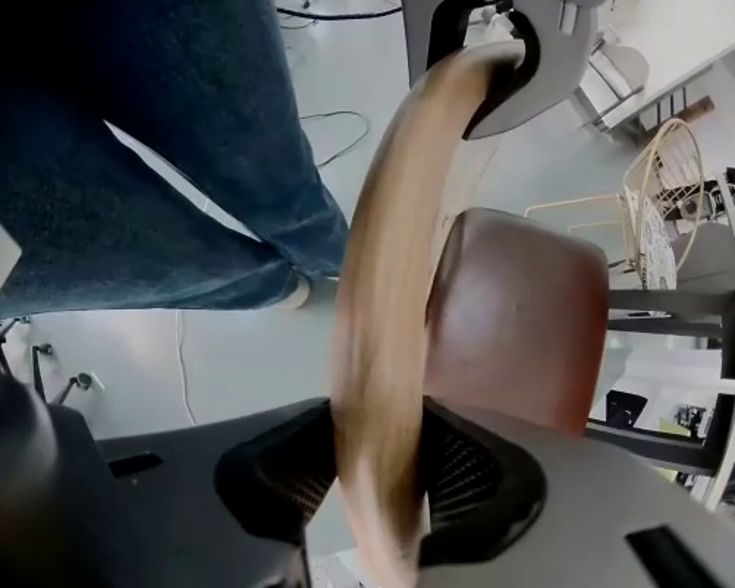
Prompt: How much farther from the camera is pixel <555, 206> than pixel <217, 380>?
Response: About 22.8 centimeters.

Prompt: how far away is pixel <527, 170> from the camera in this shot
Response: About 82.9 centimeters.

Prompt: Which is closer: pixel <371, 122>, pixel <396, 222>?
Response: Pixel <396, 222>.

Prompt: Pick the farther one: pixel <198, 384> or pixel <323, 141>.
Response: Pixel <323, 141>.

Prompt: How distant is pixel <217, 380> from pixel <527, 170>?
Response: About 152.4 centimeters.

